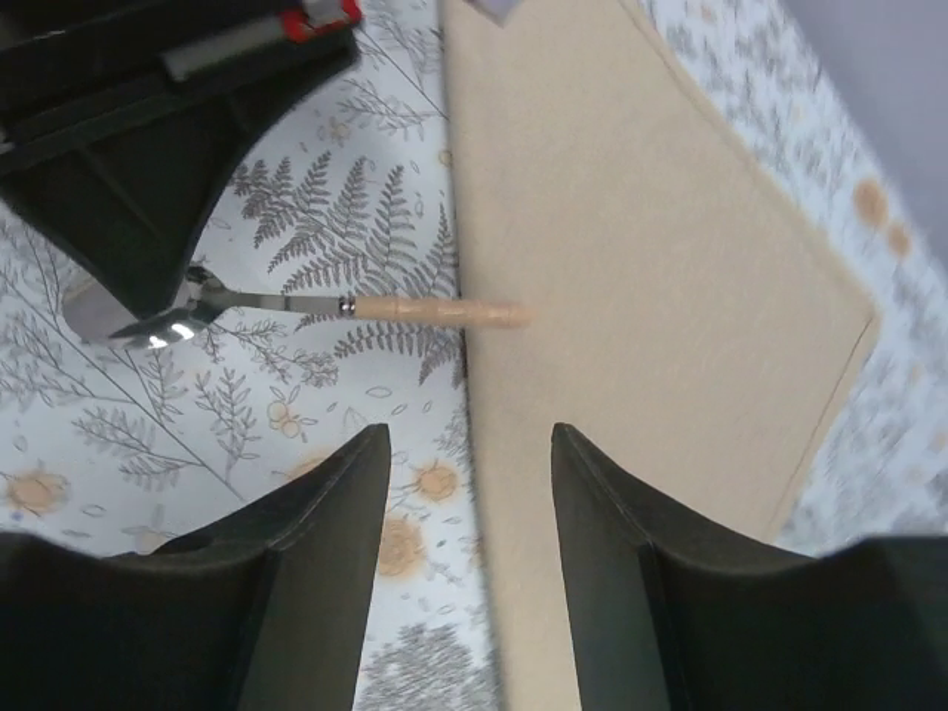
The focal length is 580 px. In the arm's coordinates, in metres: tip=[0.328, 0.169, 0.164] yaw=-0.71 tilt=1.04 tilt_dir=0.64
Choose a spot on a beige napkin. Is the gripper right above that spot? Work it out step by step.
Beige napkin: pixel (702, 336)
Going straight down, the gripper lands at: (365, 434)
Offset right in the image: about 0.213 m
Offset up in the image: about 0.063 m
Image right, in the arm's axes = (cos(yaw), sin(yaw)) = (cos(-0.71), sin(-0.71)) = (0.758, -0.652)
Image up, in the arm's axes = (-sin(yaw), cos(yaw)) = (0.652, 0.758)
Move = offset right * image right + offset up * image up = 0.213 * (0.758, -0.652) + 0.063 * (0.652, 0.758) = (0.203, -0.091) m
Goal = tip + move = (0.328, 0.169) + (0.203, -0.091) = (0.531, 0.078) m
Distance to move = sqrt(0.203^2 + (-0.091)^2) = 0.222 m
Lined up (within 0.02 m)? 0.222 >= 0.02, so no
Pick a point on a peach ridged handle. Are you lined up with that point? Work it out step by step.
Peach ridged handle: pixel (436, 311)
Going straight down, the gripper lands at: (365, 434)
Offset right in the image: about 0.033 m
Offset up in the image: about 0.063 m
Image right, in the arm's axes = (cos(yaw), sin(yaw)) = (cos(-0.71), sin(-0.71)) = (0.758, -0.652)
Image up, in the arm's axes = (-sin(yaw), cos(yaw)) = (0.652, 0.758)
Move = offset right * image right + offset up * image up = 0.033 * (0.758, -0.652) + 0.063 * (0.652, 0.758) = (0.066, 0.026) m
Goal = tip + move = (0.328, 0.169) + (0.066, 0.026) = (0.394, 0.195) m
Distance to move = sqrt(0.066^2 + 0.026^2) = 0.071 m
Lined up (within 0.02 m)? 0.071 >= 0.02, so no
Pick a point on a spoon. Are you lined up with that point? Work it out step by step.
Spoon: pixel (202, 299)
Going straight down, the gripper lands at: (365, 434)
Offset right in the image: about -0.076 m
Offset up in the image: about 0.058 m
Image right, in the arm's axes = (cos(yaw), sin(yaw)) = (cos(-0.71), sin(-0.71)) = (0.758, -0.652)
Image up, in the arm's axes = (-sin(yaw), cos(yaw)) = (0.652, 0.758)
Move = offset right * image right + offset up * image up = -0.076 * (0.758, -0.652) + 0.058 * (0.652, 0.758) = (-0.020, 0.094) m
Goal = tip + move = (0.328, 0.169) + (-0.020, 0.094) = (0.308, 0.263) m
Distance to move = sqrt((-0.020)^2 + 0.094^2) = 0.096 m
Lined up (within 0.02 m)? 0.096 >= 0.02, so no
